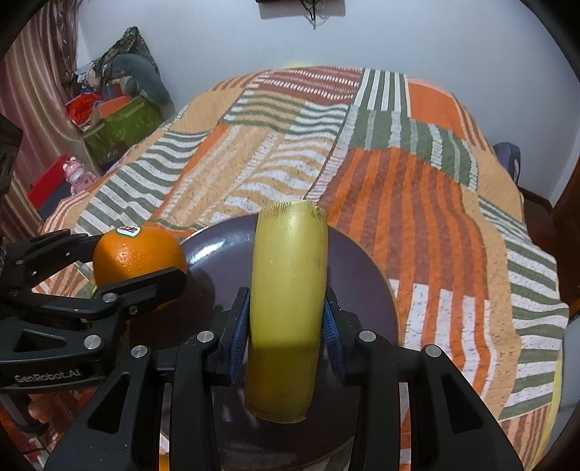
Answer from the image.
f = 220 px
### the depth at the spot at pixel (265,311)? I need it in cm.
9.3 cm

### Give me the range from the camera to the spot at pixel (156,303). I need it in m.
0.092 m

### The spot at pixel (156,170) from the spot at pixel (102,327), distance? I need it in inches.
12.1 in

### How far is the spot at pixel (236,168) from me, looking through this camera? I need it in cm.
26.8 cm

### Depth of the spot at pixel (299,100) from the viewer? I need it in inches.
13.1 in

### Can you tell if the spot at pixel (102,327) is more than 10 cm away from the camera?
No

